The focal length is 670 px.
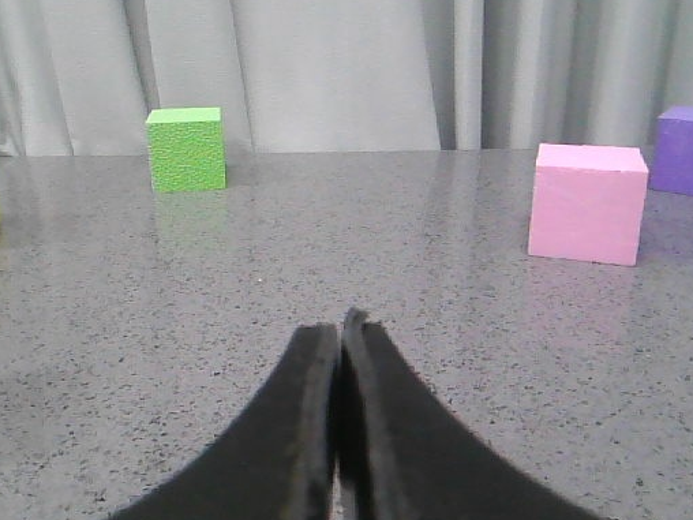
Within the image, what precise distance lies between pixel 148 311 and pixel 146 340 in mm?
33

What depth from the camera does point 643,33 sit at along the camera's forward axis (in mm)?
665

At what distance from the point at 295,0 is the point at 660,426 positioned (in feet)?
1.738

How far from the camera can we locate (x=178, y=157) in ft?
1.819

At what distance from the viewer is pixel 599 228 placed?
0.406 metres

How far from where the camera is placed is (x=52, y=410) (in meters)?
0.284

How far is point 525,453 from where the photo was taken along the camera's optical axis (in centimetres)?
25.3

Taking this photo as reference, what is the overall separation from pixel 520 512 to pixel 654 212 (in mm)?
491

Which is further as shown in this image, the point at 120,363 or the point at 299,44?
the point at 299,44

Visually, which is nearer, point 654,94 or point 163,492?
point 163,492

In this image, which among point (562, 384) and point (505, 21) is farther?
point (505, 21)

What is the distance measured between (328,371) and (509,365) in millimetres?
222

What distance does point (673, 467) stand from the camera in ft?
0.804

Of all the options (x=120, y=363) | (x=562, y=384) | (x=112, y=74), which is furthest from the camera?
(x=112, y=74)

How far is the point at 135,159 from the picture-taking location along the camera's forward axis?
68.0 centimetres

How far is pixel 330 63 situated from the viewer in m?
0.669

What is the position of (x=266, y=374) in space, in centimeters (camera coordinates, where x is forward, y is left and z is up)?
(30.5, 3.6, -5.1)

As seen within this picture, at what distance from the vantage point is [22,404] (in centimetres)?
28.9

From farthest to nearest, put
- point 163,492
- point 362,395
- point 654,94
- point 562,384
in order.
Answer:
point 654,94 → point 562,384 → point 362,395 → point 163,492

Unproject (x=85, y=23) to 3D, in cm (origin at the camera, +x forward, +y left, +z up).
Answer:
(63.3, 25.2, 22.8)

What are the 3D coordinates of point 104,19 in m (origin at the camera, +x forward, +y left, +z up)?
(0.634, 0.234, 0.232)

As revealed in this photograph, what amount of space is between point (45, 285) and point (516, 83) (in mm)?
505

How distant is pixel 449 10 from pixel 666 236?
33.4cm
